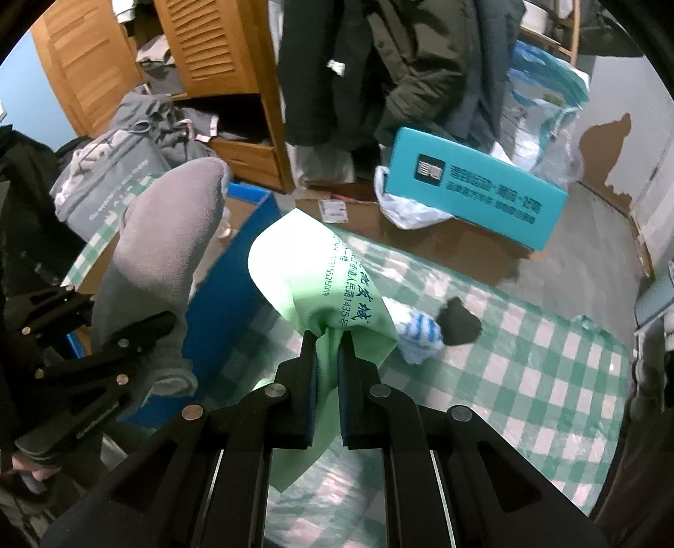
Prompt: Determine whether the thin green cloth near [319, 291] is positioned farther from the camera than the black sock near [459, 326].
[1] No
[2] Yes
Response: 1

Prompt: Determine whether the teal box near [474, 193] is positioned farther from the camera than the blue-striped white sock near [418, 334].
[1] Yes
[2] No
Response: 1

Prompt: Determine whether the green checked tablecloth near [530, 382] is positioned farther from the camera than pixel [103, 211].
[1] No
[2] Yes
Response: 1

